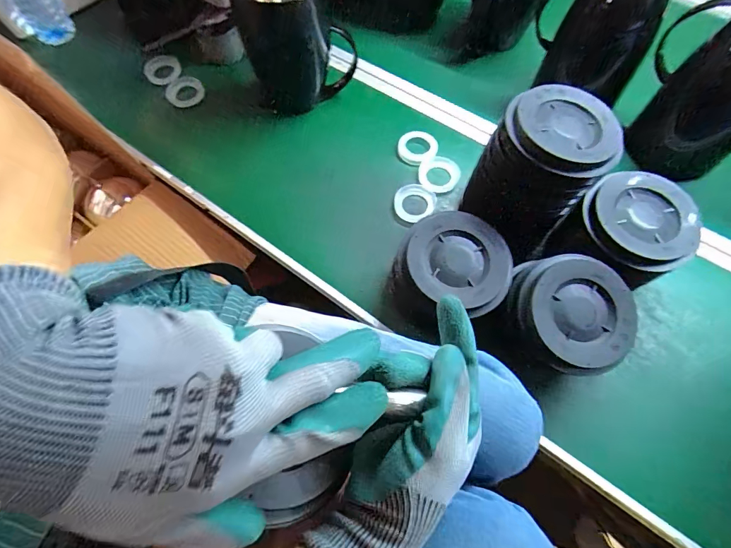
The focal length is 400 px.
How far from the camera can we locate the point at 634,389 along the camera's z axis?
462mm

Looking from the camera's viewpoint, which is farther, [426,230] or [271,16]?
[271,16]

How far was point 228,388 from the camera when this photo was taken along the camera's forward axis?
15.6 centimetres

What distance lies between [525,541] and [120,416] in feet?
0.89

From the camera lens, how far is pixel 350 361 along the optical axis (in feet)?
0.69

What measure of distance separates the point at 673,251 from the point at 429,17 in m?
0.71

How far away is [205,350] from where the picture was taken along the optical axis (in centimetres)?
15.5

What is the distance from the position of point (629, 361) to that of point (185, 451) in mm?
499

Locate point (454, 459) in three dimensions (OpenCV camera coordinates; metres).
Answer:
(0.053, 0.111, 0.236)

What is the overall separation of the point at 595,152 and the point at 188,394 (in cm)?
41.5

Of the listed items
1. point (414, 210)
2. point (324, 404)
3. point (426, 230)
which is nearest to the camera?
point (324, 404)

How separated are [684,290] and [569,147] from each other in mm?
269

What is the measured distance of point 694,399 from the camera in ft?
1.50

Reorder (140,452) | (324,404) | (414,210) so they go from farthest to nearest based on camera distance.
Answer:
(414,210)
(324,404)
(140,452)

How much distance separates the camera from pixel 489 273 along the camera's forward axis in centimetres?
42.6

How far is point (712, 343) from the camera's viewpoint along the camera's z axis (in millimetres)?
483

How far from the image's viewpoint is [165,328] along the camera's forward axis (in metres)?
0.15

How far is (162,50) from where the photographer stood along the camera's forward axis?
0.70m

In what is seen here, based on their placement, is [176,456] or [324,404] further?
[324,404]

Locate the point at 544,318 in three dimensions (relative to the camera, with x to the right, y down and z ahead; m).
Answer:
(0.179, 0.044, 0.398)

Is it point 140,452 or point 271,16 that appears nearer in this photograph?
point 140,452

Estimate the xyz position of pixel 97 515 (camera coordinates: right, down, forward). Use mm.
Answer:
(-99, 90, 147)

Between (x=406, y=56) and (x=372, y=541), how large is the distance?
745mm
